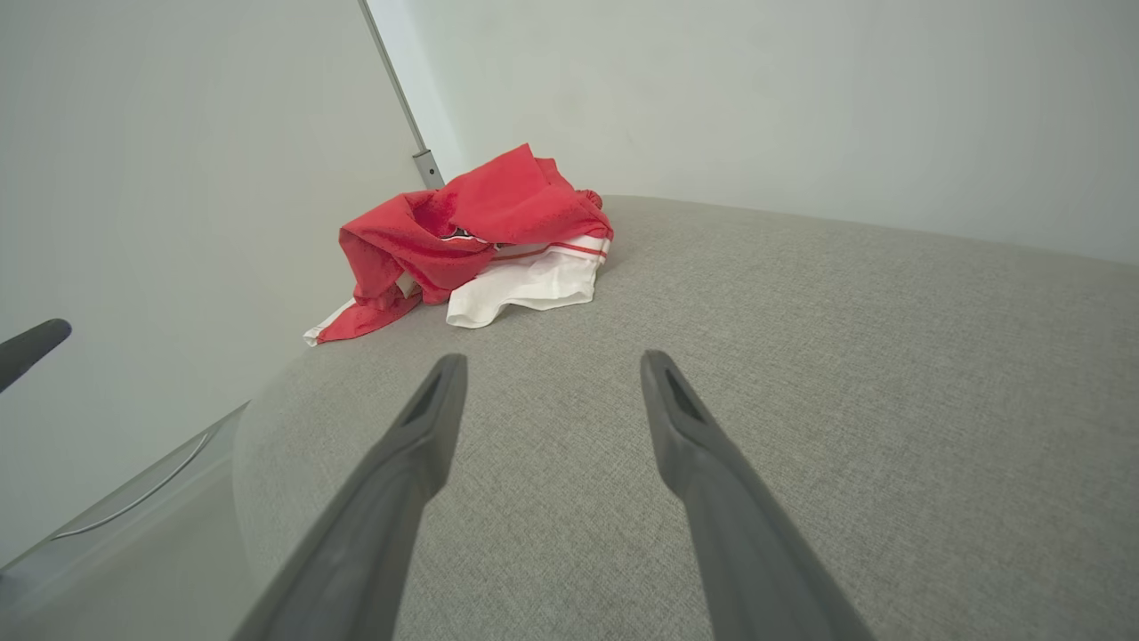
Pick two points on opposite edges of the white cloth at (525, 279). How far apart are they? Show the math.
Physical span ≈ 13.0 cm
Edges: (451, 297), (603, 261)
Span in pixels = sqrt((603 - 451)^2 + (297 - 261)^2) = 156 px
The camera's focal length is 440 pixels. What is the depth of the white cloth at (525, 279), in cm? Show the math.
Depth = focal length * physical span / span in pixels = 440 * 13.0 / 156 = 36.7 cm
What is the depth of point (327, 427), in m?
0.33
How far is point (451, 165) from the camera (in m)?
1.10
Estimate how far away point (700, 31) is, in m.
0.53
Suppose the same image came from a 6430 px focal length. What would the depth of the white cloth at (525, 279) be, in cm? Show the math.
Depth = focal length * physical span / span in pixels = 6430 * 13.0 / 156 = 535.8 cm
